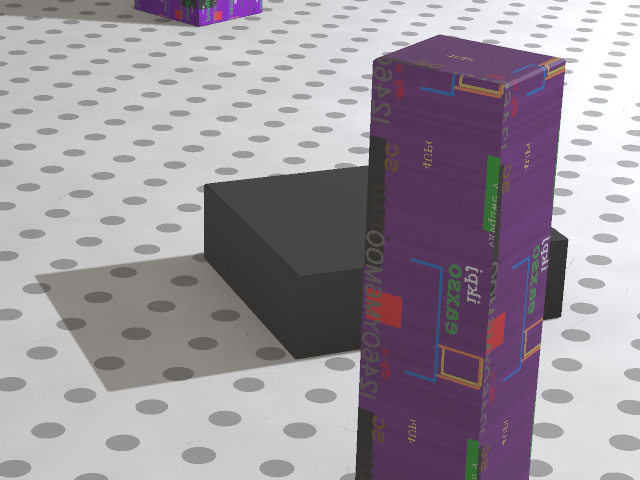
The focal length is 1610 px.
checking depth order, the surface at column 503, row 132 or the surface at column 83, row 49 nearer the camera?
surface at column 503, row 132

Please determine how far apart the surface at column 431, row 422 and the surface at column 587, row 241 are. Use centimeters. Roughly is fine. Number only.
39

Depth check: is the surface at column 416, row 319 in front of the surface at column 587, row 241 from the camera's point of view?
yes

